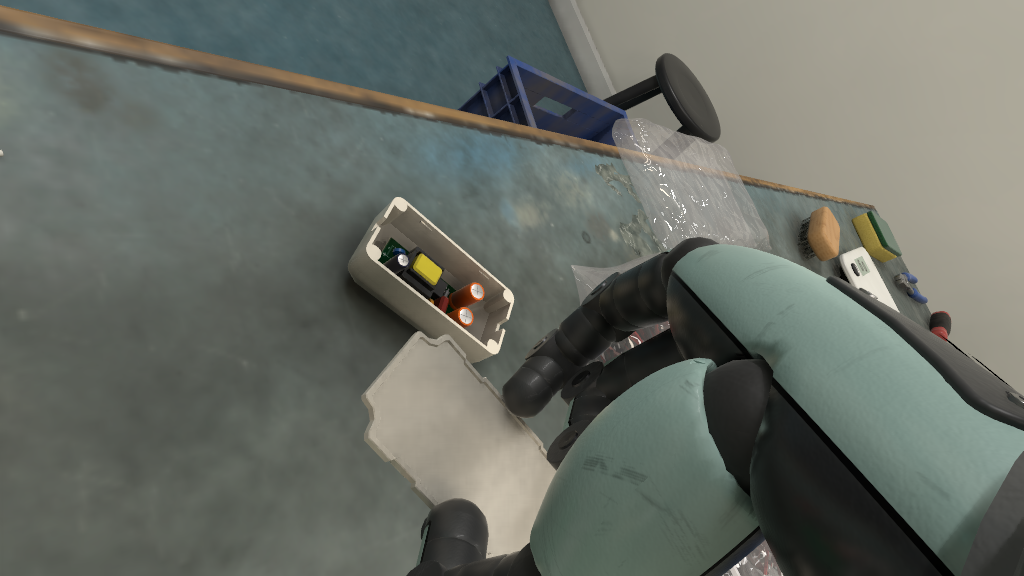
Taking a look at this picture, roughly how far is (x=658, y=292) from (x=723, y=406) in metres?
0.053

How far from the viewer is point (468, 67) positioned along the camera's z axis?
5.994ft

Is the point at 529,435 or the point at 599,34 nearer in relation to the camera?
the point at 529,435

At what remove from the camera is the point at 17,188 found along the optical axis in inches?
6.49

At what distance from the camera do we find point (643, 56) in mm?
2224

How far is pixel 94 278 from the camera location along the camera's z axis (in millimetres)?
169

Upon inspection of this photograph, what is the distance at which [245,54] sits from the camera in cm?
124.3

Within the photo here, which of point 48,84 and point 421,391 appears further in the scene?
point 48,84

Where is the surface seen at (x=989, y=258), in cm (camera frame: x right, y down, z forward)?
(126.8, -7.8, 161.7)

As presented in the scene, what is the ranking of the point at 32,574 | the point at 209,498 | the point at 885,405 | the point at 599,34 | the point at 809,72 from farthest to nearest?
the point at 599,34, the point at 809,72, the point at 209,498, the point at 32,574, the point at 885,405

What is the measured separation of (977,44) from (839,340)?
204.8 centimetres

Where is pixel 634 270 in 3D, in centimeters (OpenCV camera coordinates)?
(2.8, -0.4, 13.7)

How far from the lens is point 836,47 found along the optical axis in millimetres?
1820

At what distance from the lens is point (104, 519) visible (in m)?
0.149

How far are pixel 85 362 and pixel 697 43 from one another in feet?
7.359

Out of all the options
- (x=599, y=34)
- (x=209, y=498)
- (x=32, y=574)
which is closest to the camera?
(x=32, y=574)

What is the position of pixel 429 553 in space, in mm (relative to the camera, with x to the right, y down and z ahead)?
(-15, 49, 113)

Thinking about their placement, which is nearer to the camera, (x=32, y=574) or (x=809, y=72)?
(x=32, y=574)

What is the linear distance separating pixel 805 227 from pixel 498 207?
1.777 feet

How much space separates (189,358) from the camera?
178mm

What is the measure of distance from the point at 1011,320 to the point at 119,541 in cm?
201.6

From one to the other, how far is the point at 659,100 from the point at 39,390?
7.399 feet

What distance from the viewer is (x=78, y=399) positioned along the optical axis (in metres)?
0.155
